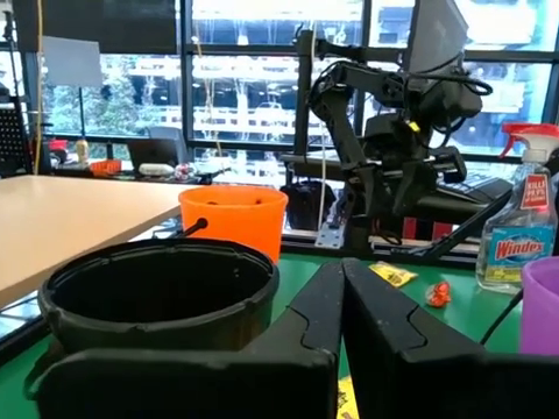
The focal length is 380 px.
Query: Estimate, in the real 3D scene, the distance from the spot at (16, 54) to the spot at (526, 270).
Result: around 413 cm
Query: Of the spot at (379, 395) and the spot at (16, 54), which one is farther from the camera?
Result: the spot at (16, 54)
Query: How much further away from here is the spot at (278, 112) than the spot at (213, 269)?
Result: around 302 cm
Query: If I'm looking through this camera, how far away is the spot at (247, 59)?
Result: around 334 cm
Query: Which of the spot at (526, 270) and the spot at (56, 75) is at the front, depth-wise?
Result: the spot at (526, 270)
